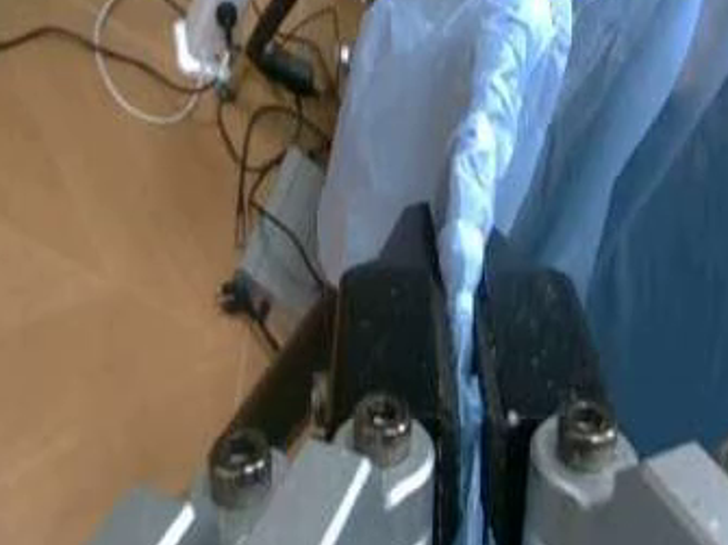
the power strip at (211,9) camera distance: 1.191 m
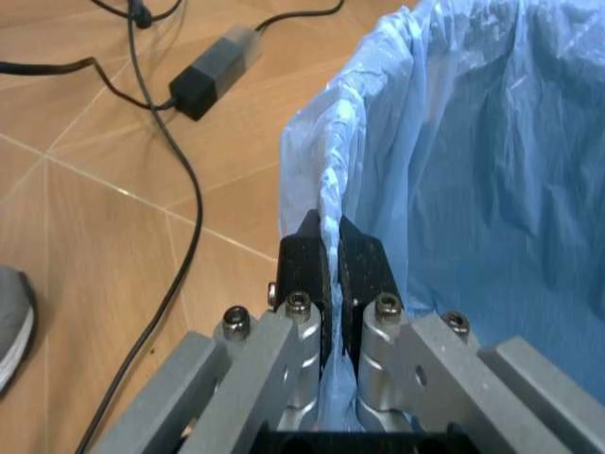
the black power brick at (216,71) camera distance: 0.477 m
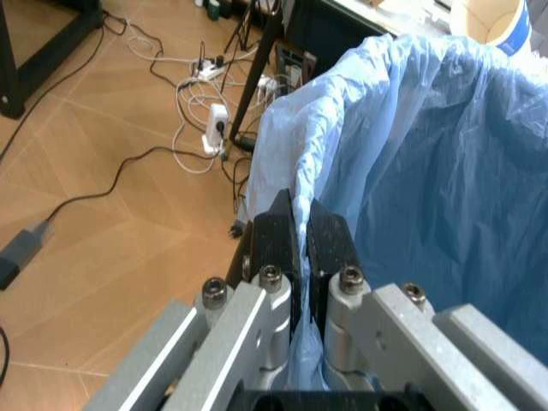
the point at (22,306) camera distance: 0.707 m
